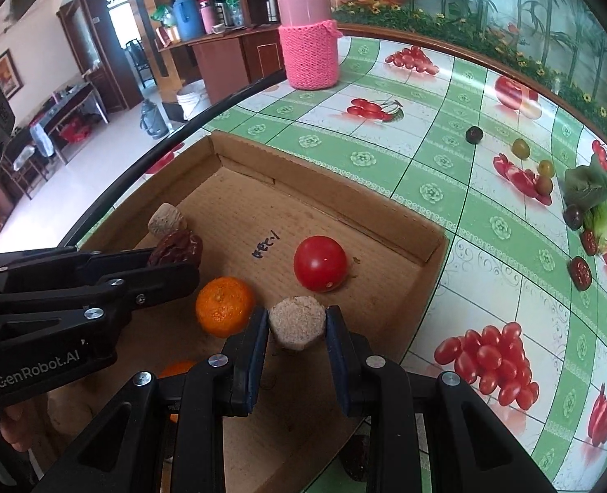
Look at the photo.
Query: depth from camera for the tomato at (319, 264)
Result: around 0.128 m
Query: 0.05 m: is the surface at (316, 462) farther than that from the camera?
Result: yep
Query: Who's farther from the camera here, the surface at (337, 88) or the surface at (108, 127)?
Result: the surface at (108, 127)
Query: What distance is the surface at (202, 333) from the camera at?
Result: around 0.135 m
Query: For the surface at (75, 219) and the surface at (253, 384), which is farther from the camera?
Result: the surface at (75, 219)
